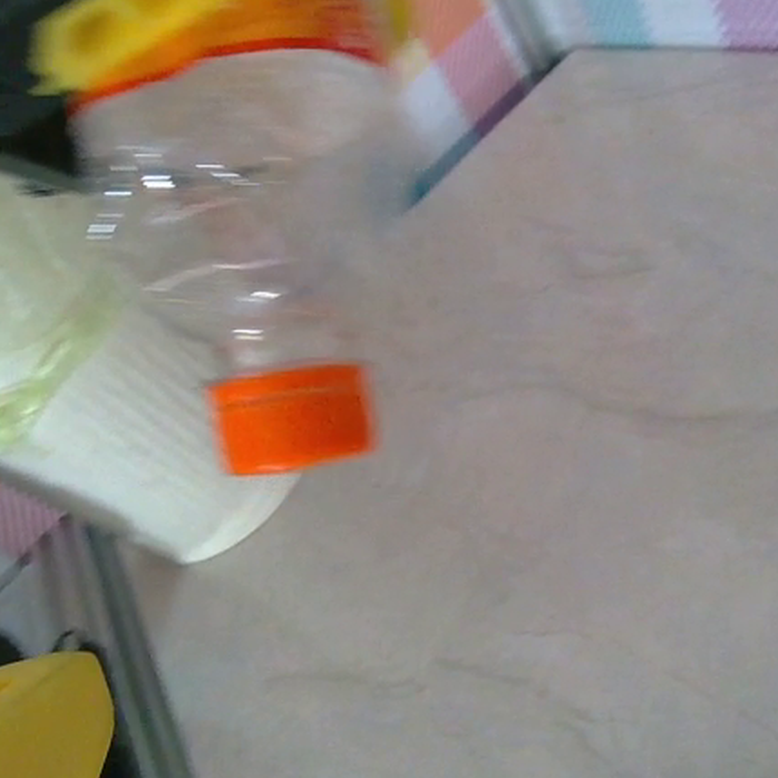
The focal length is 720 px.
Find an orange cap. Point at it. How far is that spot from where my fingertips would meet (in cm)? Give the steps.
Where the fingertips would meet: at (461, 686), depth ≈ 9.3 cm
Orange cap: at (287, 419), depth ≈ 12.8 cm
Forward = object depth - fingertip depth = 12.8 - 9.3 = 3.5 cm
Right of the fingertips ≈ -3.1 cm
Down from the fingertips ≈ -3.5 cm
Distance = sqrt(forward^2 + right^2 + down^2) = sqrt(3.5^2 + (-3.1)^2 + (-3.5)^2) = 5.8 cm
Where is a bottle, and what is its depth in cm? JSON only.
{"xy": [238, 151], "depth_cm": 12.3}
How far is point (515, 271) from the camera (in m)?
0.599
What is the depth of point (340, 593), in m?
0.484
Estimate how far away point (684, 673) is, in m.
0.339
